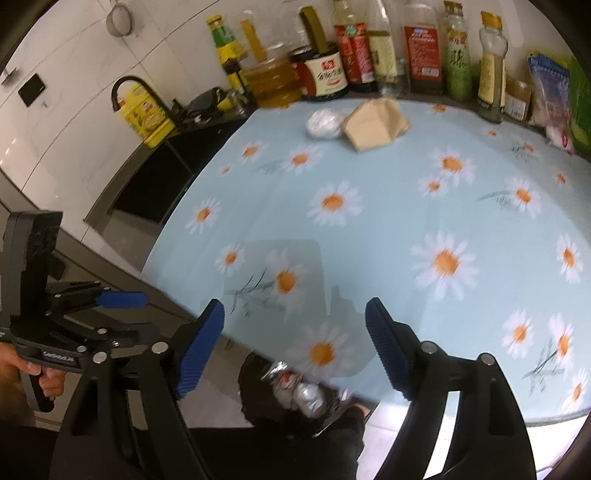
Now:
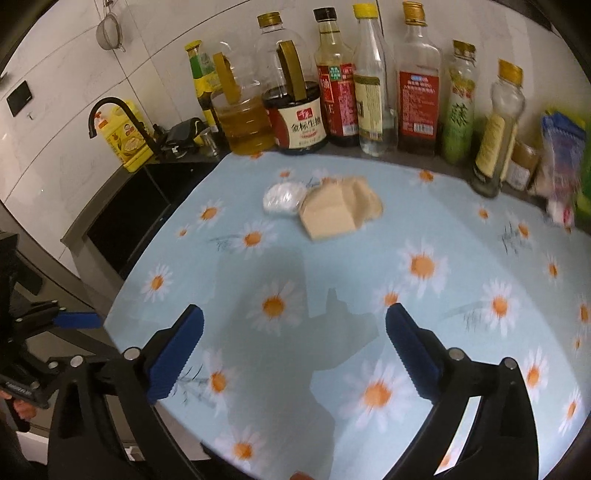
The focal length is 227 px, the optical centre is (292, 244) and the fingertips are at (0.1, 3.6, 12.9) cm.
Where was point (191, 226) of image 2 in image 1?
[233, 163]
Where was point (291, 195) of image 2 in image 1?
[332, 117]
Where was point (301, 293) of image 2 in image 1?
[356, 188]
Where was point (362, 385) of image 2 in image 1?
[430, 254]
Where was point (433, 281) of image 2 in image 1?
[464, 174]
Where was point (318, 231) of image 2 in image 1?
[362, 141]
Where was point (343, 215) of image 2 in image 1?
[379, 128]
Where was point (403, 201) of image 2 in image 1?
[424, 123]
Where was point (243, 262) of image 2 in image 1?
[294, 177]
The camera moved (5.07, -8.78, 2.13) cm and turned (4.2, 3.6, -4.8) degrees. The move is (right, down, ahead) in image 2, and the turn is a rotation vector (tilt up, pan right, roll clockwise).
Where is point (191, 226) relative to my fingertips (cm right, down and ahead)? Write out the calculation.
In image 1: (233, 163)
Lens distortion: too large to triangulate
Estimated depth ≈ 33.3 cm
Right of the camera ≈ -16.1 cm
Down from the camera ≈ -3.0 cm
From the fingertips = (right, down, depth) - fingertips = (-16.1, -3.0, 33.3) - (0.1, 3.6, 12.9) = (-16.2, -6.6, 20.4) cm
Between the fingers? no
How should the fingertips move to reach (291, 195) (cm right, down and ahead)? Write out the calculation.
In image 1: (332, 117)
Lens distortion: too large to triangulate
Estimated depth ≈ 26.0 cm
Right of the camera ≈ -0.2 cm
Down from the camera ≈ -5.8 cm
From the fingertips = (right, down, depth) - fingertips = (-0.2, -5.8, 26.0) - (0.1, 3.6, 12.9) = (-0.3, -9.4, 13.1) cm
Between the fingers? no
